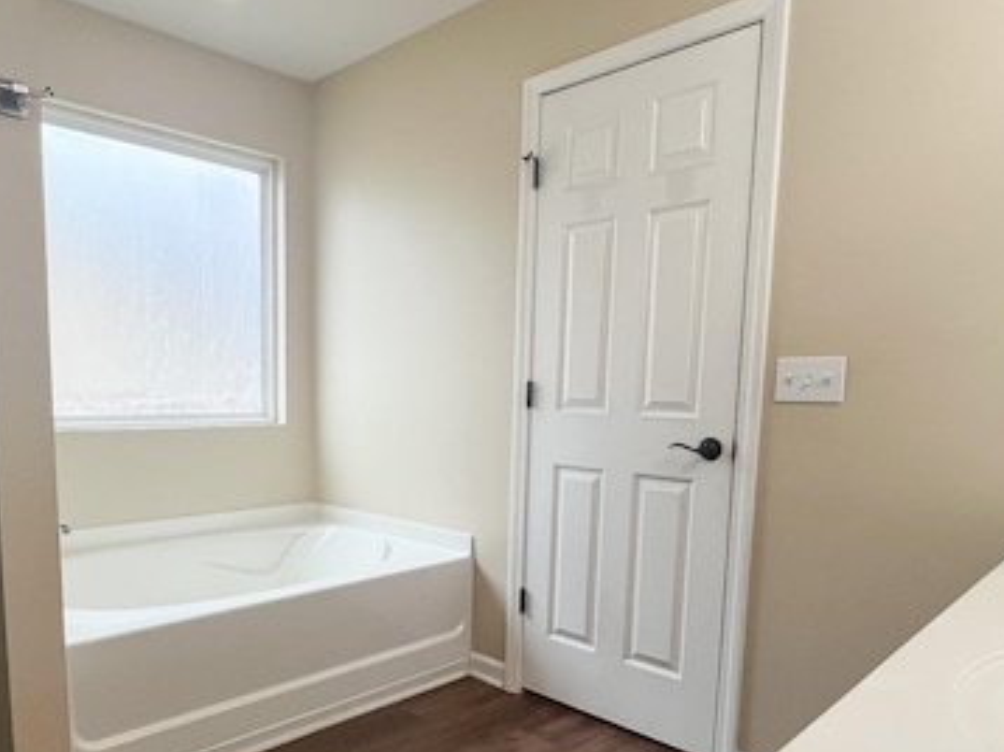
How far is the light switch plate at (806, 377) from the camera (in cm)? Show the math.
Endpoints: (775, 379), (846, 379)
True size ~ 17.9 cm
Size in pixels = 846 - 775 = 71 px
Focal length ~ 710 px
Distance = focal length * true size / size in pixels = 710 * 17.9 / 71 = 179.0 cm
